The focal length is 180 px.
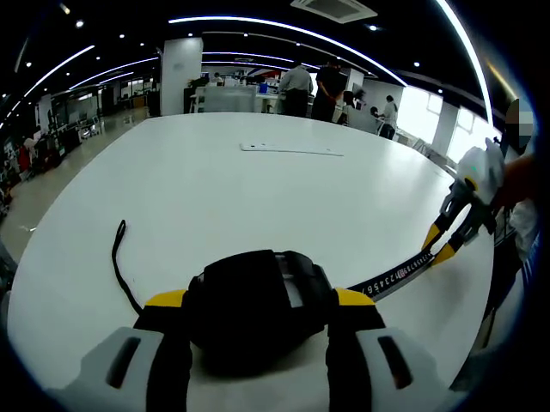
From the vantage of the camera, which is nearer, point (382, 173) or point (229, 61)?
point (382, 173)

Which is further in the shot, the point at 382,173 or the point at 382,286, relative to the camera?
the point at 382,173

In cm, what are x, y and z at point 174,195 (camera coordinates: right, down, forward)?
(-13.8, -2.0, 24.4)

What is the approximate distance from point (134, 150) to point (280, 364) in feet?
1.752

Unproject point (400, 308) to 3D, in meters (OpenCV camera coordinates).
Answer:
(0.148, 0.111, 0.138)

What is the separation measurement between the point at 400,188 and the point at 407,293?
1.124 ft

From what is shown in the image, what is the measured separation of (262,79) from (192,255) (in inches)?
261.34

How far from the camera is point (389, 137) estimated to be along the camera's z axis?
3.227 meters

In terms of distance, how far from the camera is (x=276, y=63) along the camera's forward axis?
4.917 meters

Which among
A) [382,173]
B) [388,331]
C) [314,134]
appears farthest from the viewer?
[314,134]

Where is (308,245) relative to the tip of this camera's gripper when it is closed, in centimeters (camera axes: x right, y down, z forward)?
(4.4, -1.7, 8.8)

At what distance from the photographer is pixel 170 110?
402.7 centimetres

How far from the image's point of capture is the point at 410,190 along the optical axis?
396mm

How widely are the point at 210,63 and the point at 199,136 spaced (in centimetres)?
680.6

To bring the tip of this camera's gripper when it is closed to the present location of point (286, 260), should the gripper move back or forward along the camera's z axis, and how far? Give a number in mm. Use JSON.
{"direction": "back", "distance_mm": 35}

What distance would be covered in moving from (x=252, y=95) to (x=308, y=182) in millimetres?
1408

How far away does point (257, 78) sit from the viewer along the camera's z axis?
5.047 m

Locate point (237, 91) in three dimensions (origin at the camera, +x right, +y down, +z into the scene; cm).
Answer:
(-26.1, -101.5, 131.3)

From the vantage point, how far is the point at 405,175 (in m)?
0.496

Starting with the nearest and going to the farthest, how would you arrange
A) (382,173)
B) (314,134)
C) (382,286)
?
(382,286), (382,173), (314,134)

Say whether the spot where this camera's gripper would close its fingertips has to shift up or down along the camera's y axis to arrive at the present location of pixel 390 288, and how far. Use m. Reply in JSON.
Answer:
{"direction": "down", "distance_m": 0.029}

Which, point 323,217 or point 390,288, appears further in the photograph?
point 323,217

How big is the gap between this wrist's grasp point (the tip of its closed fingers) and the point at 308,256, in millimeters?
85

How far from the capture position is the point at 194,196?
247mm

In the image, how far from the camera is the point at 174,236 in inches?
7.29

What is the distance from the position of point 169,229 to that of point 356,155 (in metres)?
0.564

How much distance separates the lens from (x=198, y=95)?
233.0 cm
